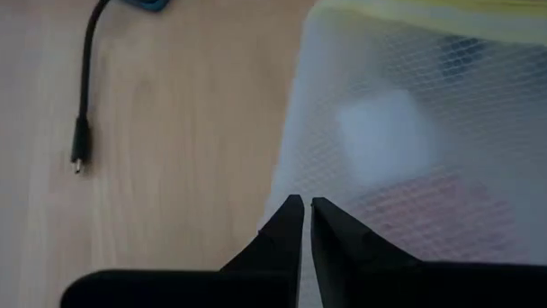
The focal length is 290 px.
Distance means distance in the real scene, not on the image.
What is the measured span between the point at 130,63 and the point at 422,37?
195 millimetres

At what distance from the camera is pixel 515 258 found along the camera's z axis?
135mm

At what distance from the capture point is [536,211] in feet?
0.458

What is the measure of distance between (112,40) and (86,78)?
36mm

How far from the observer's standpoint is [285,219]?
80 millimetres

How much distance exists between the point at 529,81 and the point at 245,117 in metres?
0.163

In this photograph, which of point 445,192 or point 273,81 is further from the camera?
point 273,81

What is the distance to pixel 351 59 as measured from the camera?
0.175 m

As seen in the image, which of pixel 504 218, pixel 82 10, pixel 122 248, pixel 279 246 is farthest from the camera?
pixel 82 10

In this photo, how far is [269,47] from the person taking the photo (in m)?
0.207

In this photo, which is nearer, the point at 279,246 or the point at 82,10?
the point at 279,246

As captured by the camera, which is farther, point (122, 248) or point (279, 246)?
point (122, 248)

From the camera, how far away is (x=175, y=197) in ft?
0.593

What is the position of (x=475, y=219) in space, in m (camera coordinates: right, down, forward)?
(0.098, 0.032, 0.140)

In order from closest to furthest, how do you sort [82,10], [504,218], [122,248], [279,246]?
[279,246]
[504,218]
[122,248]
[82,10]

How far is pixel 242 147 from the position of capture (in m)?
0.188

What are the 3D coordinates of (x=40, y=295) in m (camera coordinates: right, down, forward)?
(-0.137, 0.083, 0.168)

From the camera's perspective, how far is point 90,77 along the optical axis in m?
0.212

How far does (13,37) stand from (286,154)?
0.242 metres

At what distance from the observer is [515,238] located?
0.137 meters

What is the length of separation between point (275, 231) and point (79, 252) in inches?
6.31

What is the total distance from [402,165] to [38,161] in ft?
0.756

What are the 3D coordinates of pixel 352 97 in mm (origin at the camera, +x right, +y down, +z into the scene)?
(46, -33, 169)
